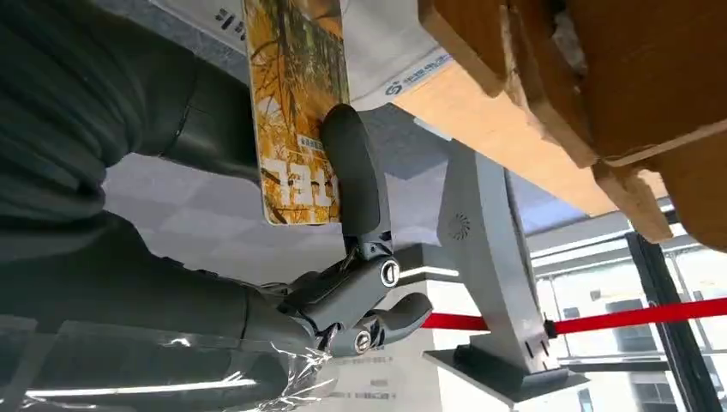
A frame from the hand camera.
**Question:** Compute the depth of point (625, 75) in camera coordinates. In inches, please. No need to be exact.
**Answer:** 3

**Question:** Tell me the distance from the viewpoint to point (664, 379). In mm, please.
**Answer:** 2769

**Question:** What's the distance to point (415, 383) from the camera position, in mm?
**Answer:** 2904

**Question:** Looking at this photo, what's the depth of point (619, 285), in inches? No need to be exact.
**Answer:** 125

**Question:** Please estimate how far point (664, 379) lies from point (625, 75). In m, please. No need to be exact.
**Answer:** 3.73

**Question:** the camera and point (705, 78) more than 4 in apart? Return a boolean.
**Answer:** False

